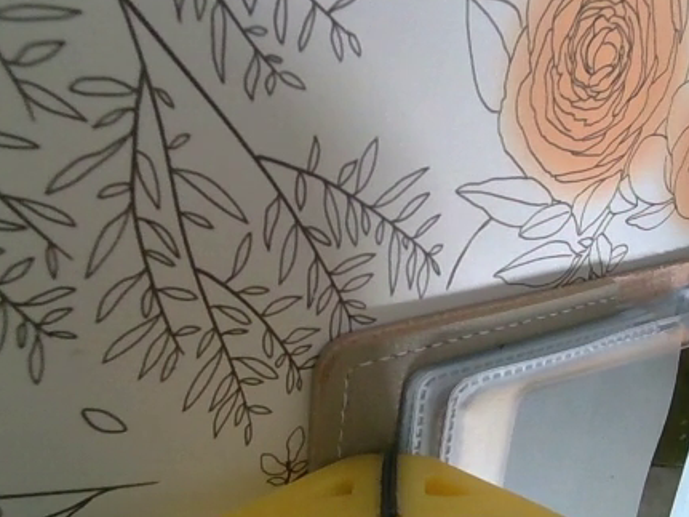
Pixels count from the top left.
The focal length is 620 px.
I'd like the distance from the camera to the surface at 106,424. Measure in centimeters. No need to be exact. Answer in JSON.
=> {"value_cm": 7}
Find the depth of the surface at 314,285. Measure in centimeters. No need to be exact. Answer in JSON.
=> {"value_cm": 8}
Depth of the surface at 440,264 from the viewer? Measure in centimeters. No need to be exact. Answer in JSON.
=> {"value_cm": 9}
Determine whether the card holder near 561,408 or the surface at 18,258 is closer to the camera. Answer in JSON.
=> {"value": "surface at 18,258"}
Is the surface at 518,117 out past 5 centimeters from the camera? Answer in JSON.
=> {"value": true}
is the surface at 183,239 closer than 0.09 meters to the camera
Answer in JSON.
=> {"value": true}
